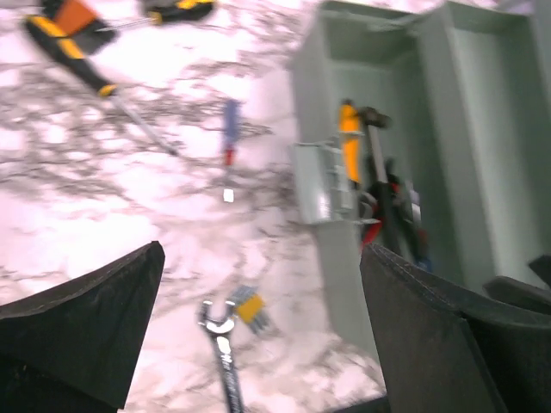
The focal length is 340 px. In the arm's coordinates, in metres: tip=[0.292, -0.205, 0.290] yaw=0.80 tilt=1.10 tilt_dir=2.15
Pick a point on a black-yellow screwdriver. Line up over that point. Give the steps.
Black-yellow screwdriver: pixel (45, 32)
Spot straight below the gripper: (178, 265)
Offset right in the picture ≈ -0.151 m
Offset up in the picture ≈ 0.236 m
Picture right, in the arm's axes = (cos(yaw), sin(yaw)) = (cos(0.80), sin(0.80)) = (0.697, 0.717)
Picture up, in the arm's axes = (-sin(yaw), cos(yaw)) = (-0.717, 0.697)
Move = offset right * picture right + offset up * picture up = -0.151 * (0.697, 0.717) + 0.236 * (-0.717, 0.697) = (-0.274, 0.056) m
New position = tip + move = (0.292, -0.205) + (-0.274, 0.056) = (0.018, -0.149) m
Length of the move = sqrt((-0.274)^2 + 0.056^2) = 0.280 m
Already lined up (within 0.02 m)? 0.280 >= 0.02, so no
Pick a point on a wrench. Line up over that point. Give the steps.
Wrench: pixel (219, 329)
Spot straight below the gripper: (178, 265)
Offset right in the picture ≈ 0.050 m
Offset up in the picture ≈ -0.074 m
Picture right, in the arm's axes = (cos(yaw), sin(yaw)) = (cos(0.80), sin(0.80)) = (0.697, 0.717)
Picture up, in the arm's axes = (-sin(yaw), cos(yaw)) = (-0.717, 0.697)
Move = offset right * picture right + offset up * picture up = 0.050 * (0.697, 0.717) + (-0.074) * (-0.717, 0.697) = (0.088, -0.016) m
New position = tip + move = (0.292, -0.205) + (0.088, -0.016) = (0.380, -0.221) m
Length of the move = sqrt(0.088^2 + (-0.016)^2) = 0.089 m
Already lined up (within 0.02 m)? 0.089 >= 0.02, so no
